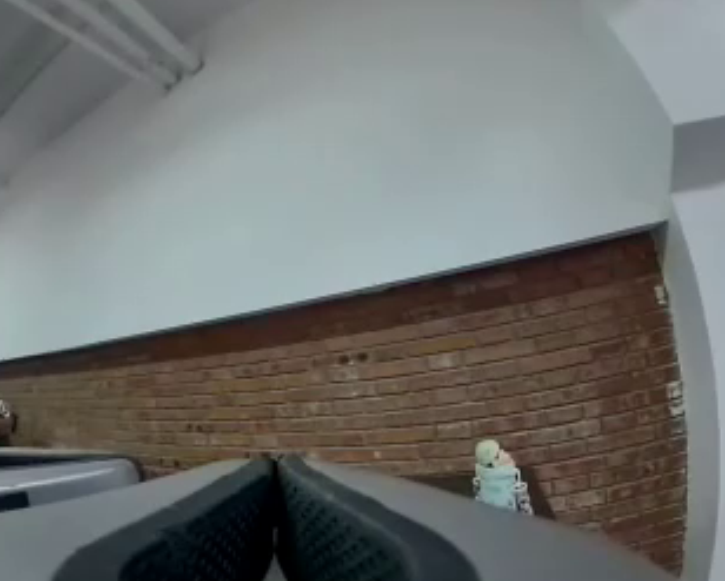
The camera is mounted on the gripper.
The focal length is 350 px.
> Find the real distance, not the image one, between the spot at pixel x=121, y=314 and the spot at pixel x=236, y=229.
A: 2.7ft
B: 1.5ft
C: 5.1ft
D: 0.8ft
A
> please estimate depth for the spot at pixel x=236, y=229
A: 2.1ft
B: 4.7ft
B
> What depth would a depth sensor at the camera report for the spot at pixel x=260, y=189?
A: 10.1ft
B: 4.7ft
B
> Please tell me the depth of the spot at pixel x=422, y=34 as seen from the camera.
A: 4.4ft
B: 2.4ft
A
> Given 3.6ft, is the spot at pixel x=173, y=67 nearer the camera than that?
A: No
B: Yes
A
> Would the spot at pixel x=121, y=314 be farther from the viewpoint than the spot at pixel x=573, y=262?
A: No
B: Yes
B
